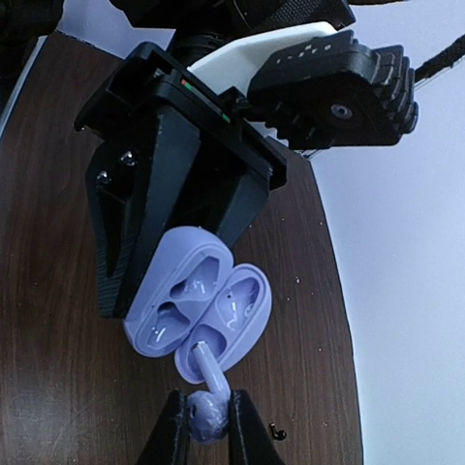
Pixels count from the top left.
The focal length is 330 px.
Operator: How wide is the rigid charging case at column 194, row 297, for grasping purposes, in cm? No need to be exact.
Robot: The rigid charging case at column 194, row 297: about 4 cm.
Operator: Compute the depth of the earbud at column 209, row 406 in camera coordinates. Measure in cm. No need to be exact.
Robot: Approximately 8 cm.
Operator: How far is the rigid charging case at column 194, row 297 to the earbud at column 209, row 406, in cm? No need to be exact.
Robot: Estimated: 4 cm.
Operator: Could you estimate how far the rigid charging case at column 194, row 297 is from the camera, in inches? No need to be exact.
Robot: Around 4 in.
